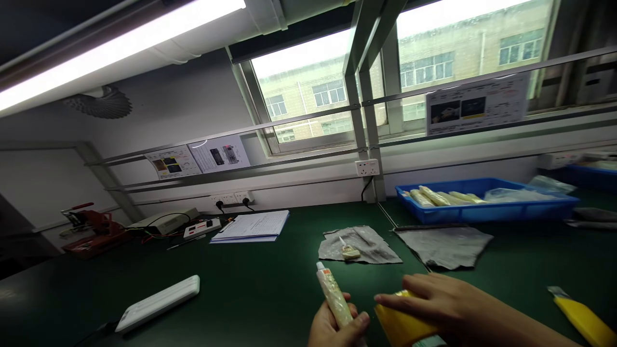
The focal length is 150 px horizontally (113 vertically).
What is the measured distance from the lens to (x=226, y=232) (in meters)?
0.682

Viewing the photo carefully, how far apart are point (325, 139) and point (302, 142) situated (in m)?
0.125

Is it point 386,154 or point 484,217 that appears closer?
point 484,217

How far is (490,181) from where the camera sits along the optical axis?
606 millimetres

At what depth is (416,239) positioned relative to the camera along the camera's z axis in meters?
0.451

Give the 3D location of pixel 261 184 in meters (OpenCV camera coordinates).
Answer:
(-0.253, 0.072, 0.854)

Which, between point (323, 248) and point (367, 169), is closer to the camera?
point (323, 248)

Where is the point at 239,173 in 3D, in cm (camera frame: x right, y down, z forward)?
(-36.1, -1.0, 81.2)

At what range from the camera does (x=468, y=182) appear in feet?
2.066

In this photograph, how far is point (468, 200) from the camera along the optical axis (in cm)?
52.6

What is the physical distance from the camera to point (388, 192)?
0.840m

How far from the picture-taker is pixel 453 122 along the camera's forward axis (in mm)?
547

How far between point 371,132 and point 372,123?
4.5 centimetres

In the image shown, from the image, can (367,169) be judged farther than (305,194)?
No

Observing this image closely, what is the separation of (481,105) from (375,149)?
0.367 metres

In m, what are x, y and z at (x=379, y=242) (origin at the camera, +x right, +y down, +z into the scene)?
(0.216, 0.263, 0.442)

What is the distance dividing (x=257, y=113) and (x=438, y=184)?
96.8 centimetres

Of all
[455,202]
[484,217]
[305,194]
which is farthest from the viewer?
[305,194]

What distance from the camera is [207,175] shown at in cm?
82.3

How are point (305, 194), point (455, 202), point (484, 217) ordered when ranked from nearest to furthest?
point (484, 217) → point (455, 202) → point (305, 194)

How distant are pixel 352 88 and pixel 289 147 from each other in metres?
0.435

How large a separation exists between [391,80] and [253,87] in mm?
629

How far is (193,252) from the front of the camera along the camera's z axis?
4.274 ft
